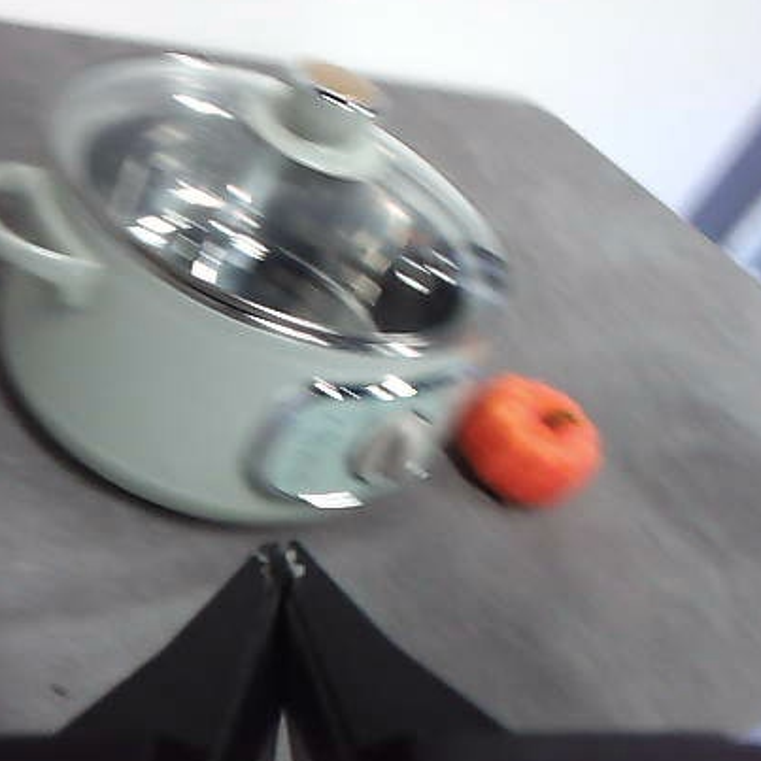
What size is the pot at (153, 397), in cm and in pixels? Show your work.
Physical size ≈ 24.2 cm
Edges: (65, 88), (397, 487)
Apparent size = √((397 − 65)² + (487 − 88)²) = 519 px
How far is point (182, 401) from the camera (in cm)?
35.7
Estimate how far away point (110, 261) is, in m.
0.343
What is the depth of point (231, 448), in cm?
36.5
